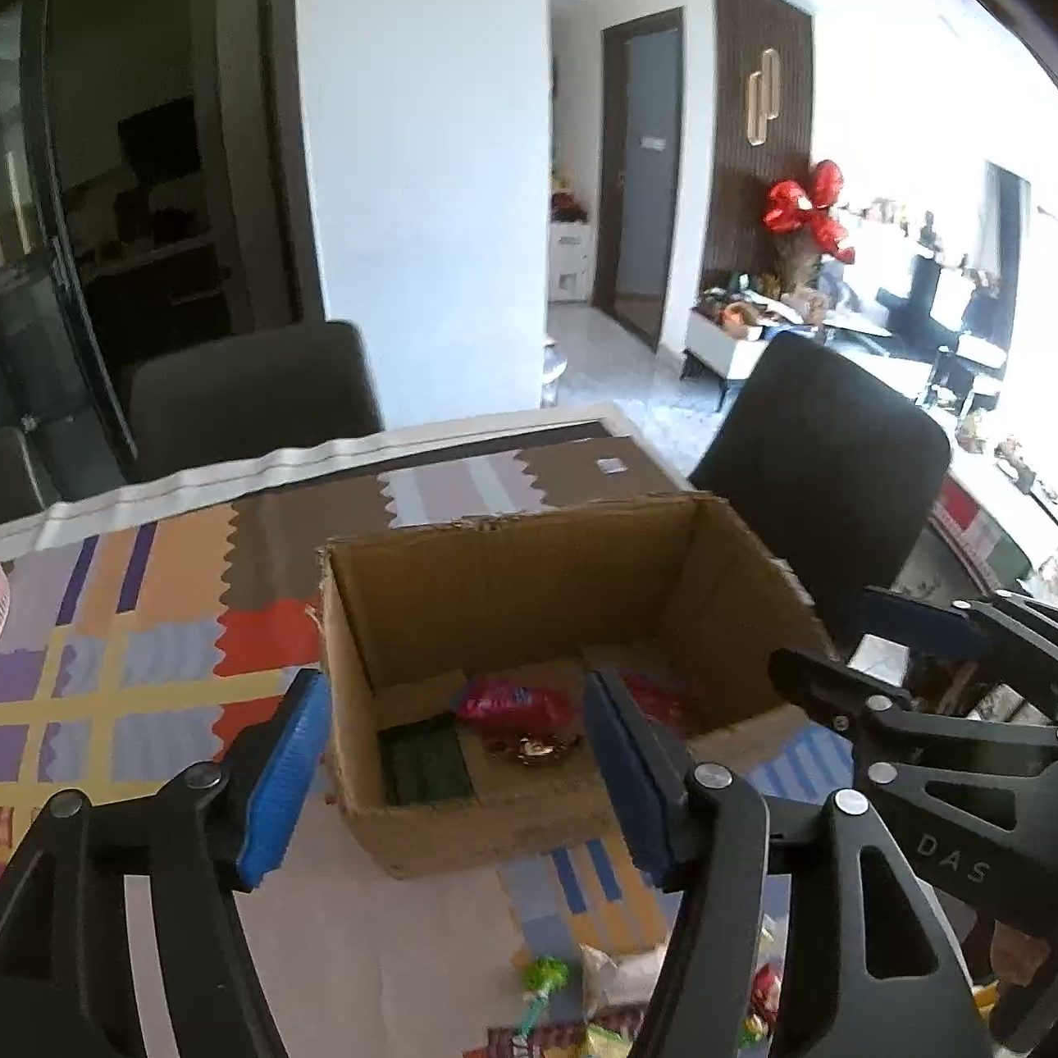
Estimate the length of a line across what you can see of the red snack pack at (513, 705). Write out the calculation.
True span ≈ 3.4 cm
Opposite edges: (511, 733), (516, 683)
Span in the image = √((516 − 511)² + (733 − 683)²) = 50 px
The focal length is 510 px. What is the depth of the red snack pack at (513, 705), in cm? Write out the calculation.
Distance from the camera = focal length × true span ÷ span in the image = 510 × 3.4 ÷ 50 = 34.7 cm
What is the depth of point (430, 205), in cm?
104.8
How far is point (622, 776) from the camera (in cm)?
8.8
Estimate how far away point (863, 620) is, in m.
0.149
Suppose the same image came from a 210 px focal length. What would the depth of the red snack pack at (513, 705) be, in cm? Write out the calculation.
Distance from the camera = focal length × true span ÷ span in the image = 210 × 3.4 ÷ 50 = 14.3 cm
